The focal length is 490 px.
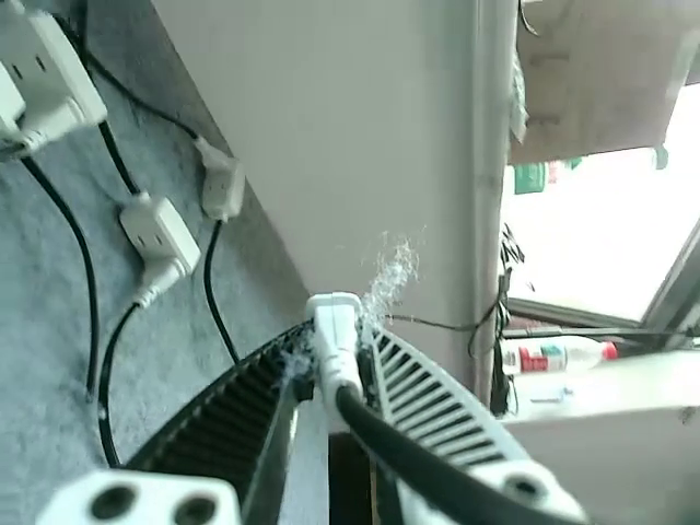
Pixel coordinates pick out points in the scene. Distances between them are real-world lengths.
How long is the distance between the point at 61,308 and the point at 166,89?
216 millimetres

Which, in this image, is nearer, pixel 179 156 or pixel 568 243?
pixel 179 156

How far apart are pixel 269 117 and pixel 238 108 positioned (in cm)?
2.8

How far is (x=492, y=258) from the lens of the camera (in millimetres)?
596

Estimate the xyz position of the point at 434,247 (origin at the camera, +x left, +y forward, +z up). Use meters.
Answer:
(-0.099, 0.587, 0.018)

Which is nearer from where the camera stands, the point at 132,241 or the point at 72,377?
the point at 72,377

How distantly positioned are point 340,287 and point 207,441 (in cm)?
57.3

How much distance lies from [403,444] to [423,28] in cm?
37.4

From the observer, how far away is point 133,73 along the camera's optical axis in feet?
1.15

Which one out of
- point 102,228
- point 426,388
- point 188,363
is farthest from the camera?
point 188,363

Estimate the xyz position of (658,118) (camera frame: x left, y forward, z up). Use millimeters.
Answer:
(-301, 485, 141)

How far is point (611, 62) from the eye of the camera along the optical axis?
0.45 m

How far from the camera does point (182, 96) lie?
42.2 cm

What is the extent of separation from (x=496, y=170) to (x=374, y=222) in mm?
145

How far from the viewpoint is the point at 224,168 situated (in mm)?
408

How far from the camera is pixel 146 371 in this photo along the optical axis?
32.0cm

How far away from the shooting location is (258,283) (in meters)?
0.52

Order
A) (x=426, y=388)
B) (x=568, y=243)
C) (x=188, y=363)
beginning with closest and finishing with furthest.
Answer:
(x=426, y=388), (x=188, y=363), (x=568, y=243)

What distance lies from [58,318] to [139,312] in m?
0.07

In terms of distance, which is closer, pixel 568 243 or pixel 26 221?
pixel 26 221

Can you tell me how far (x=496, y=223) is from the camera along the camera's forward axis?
21.51 inches

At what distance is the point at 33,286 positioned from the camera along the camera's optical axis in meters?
0.24

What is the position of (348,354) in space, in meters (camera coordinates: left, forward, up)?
(0.001, 0.110, -0.021)
